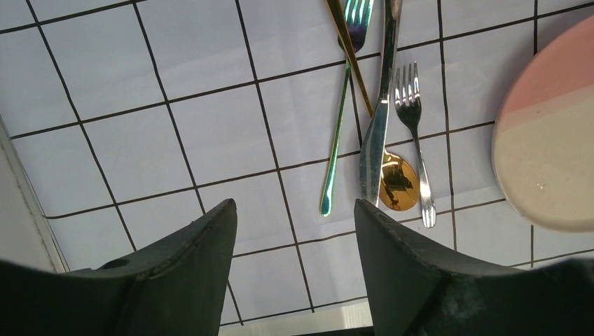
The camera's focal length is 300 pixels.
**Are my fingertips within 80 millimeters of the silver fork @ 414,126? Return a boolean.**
false

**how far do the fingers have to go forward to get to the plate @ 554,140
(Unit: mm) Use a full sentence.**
Measured along the approach axis, the fingertips are short of the plate @ 554,140 by 118 millimeters.

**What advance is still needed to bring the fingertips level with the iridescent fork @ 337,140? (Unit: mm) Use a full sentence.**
The along-axis distance from the fingertips to the iridescent fork @ 337,140 works out to 118 millimeters.

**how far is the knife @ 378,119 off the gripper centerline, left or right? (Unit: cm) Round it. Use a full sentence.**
Measured left/right from the fingertips, the knife @ 378,119 sits 7 centimeters right.

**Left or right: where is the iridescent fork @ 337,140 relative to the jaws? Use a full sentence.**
To center on the iridescent fork @ 337,140, the arm must translate right.

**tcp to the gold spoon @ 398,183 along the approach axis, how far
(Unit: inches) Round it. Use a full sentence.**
Along where the gripper points, the separation between its tips and the gold spoon @ 398,183 is 4 inches.

